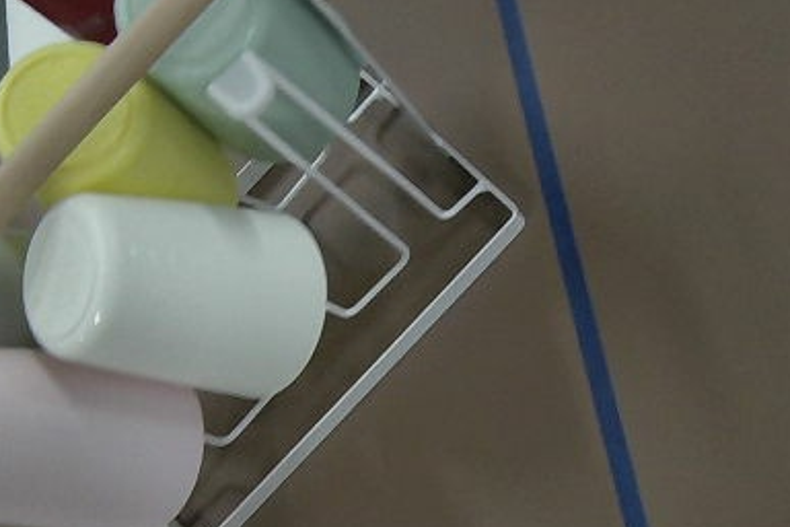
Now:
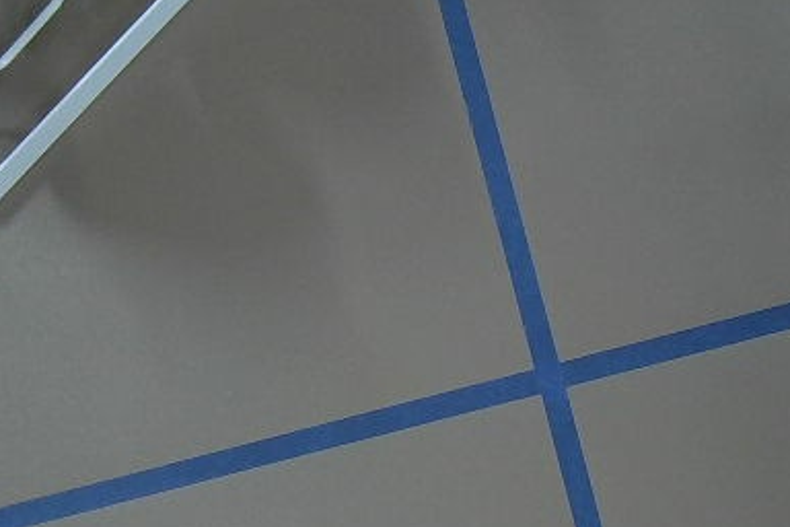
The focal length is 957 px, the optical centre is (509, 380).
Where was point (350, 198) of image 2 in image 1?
out of view
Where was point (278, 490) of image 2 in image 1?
out of view
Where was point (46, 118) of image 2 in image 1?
[263, 480]
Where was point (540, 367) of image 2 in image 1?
out of view
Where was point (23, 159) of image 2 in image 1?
[244, 512]
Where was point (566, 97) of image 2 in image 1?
[708, 468]
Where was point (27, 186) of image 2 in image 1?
out of view
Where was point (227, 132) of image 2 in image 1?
[407, 492]
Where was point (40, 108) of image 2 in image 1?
[261, 466]
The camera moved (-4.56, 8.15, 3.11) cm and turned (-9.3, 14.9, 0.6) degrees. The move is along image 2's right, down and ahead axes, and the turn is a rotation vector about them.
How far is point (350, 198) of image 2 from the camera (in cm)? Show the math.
Match in image 1: out of view, so can't triangulate
Depth: about 38.1 cm
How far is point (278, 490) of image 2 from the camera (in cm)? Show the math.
Match in image 1: out of view, so can't triangulate
Depth: about 37.9 cm
